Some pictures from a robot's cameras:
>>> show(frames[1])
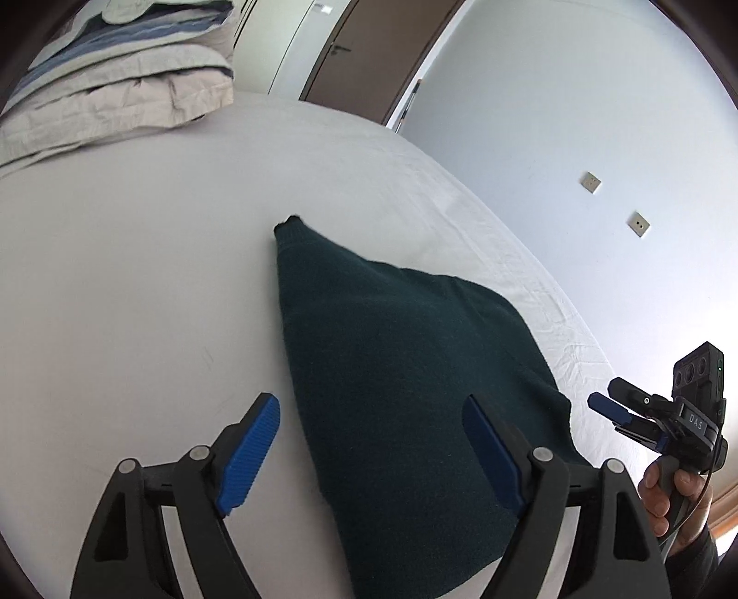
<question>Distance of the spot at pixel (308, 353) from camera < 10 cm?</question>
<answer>no</answer>
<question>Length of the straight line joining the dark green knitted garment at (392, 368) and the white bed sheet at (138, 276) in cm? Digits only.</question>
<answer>21.1</answer>
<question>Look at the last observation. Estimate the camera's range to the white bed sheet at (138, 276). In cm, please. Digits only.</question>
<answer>16.9</answer>
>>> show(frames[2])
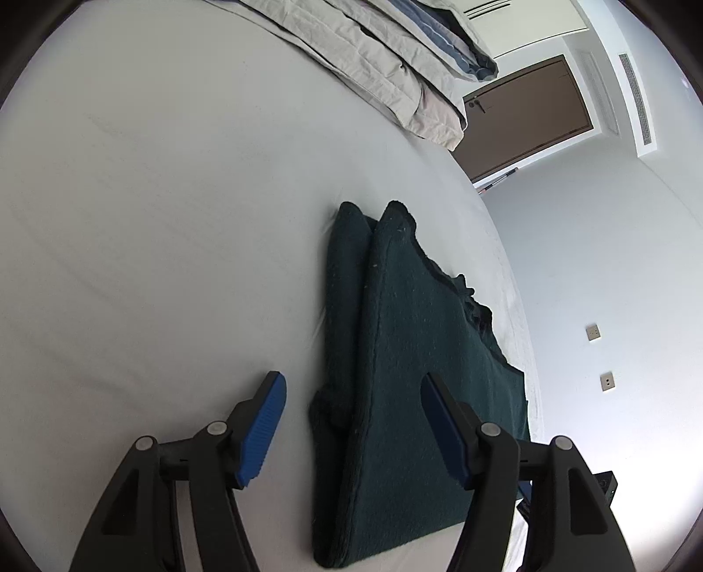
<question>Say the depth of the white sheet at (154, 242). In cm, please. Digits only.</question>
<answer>9.2</answer>
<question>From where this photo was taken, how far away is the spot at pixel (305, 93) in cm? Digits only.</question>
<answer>25.0</answer>
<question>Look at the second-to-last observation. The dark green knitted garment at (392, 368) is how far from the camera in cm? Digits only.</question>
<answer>17.4</answer>
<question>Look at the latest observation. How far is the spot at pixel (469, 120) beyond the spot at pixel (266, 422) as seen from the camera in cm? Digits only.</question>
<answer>197.1</answer>
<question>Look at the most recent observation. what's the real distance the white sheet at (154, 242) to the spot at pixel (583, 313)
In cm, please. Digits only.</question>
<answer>195.5</answer>
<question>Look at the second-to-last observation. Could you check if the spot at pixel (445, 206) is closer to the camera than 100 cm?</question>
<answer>yes</answer>
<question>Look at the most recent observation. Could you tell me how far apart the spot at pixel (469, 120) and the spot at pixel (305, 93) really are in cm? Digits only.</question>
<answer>270.4</answer>
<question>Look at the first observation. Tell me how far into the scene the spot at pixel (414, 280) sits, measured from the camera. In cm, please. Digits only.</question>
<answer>27.6</answer>
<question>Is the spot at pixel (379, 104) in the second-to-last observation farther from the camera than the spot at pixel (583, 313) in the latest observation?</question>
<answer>yes</answer>
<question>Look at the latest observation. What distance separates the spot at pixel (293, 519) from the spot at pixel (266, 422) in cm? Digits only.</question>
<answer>5.7</answer>
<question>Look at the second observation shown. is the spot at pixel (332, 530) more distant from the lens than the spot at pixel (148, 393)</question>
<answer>yes</answer>
